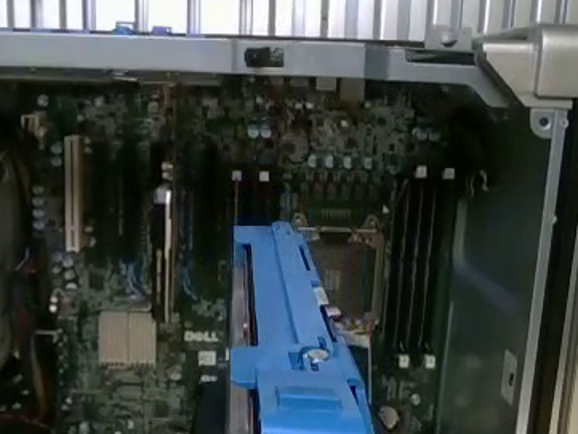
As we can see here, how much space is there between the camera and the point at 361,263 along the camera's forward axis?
50.4cm

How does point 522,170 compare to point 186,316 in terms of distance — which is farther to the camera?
point 186,316

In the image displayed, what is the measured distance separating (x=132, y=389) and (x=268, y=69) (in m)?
0.307

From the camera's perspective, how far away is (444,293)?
51.6cm

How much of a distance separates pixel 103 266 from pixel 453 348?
281 mm

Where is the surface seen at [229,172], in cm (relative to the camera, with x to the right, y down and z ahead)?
(-4.5, -3.4, 47.9)

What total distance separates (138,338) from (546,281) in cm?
29.6

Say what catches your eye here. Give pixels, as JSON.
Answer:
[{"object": "blue bracket", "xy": [303, 367]}]

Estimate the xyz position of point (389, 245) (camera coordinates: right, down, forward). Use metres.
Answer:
(0.078, 0.023, 0.505)

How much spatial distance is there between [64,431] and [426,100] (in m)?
0.391

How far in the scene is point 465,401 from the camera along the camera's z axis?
1.584 feet

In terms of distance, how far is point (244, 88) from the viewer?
468mm

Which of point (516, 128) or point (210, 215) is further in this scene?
point (210, 215)

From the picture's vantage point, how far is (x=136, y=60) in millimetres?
310

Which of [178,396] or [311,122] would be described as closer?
[311,122]

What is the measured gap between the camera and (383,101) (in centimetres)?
48.3

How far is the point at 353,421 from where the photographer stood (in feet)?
0.360

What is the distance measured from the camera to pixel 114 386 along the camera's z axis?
0.503m
